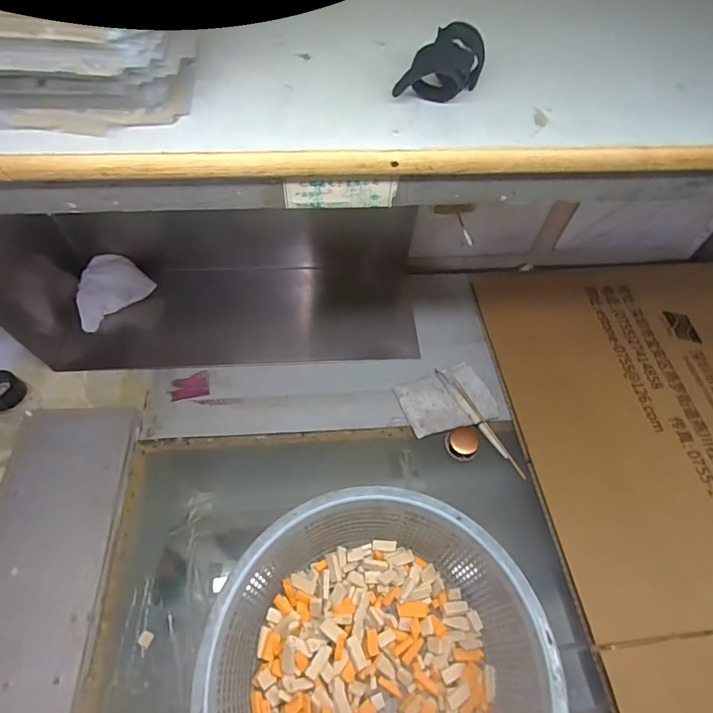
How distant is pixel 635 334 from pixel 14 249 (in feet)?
2.540

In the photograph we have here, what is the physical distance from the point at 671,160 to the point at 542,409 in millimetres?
341

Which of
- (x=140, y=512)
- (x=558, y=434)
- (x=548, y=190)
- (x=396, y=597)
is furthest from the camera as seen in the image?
(x=558, y=434)

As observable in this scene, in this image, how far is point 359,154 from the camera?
215 millimetres

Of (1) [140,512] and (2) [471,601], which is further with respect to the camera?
(1) [140,512]

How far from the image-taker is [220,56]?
0.830 ft

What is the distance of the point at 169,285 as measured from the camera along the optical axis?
60.9cm

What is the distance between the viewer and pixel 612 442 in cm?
50.1

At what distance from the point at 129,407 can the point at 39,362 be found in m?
0.134

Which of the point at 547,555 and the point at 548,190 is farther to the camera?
the point at 547,555

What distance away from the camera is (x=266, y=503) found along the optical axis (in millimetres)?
472

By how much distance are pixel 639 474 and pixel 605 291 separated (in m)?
0.253

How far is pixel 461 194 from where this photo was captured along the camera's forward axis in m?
0.245

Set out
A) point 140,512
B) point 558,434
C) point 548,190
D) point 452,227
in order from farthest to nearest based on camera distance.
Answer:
point 452,227 → point 558,434 → point 140,512 → point 548,190

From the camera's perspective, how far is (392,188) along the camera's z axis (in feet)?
0.778

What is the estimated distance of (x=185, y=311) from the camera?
0.610 metres

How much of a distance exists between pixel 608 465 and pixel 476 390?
164 millimetres

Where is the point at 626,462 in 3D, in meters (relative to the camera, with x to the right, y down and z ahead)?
(0.304, 0.119, 0.489)

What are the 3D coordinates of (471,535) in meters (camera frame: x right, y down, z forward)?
(0.098, 0.152, 0.369)

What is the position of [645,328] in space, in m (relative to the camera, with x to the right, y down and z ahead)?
(0.379, -0.037, 0.571)

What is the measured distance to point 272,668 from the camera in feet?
1.197

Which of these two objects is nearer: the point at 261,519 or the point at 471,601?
the point at 471,601

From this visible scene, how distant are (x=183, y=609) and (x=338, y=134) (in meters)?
0.428
